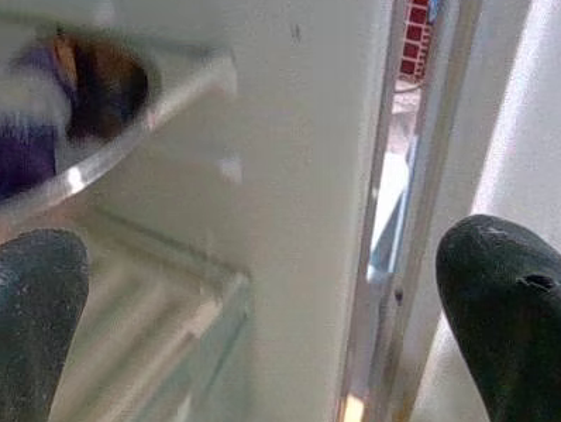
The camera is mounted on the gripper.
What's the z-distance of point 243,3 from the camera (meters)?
about 0.298 m
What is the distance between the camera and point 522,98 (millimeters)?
about 266 mm
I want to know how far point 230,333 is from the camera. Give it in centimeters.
about 45.2 cm
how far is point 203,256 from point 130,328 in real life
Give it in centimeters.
about 8.3 cm
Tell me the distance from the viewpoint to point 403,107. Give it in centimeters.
about 30.6 cm
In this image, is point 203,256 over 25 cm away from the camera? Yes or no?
yes
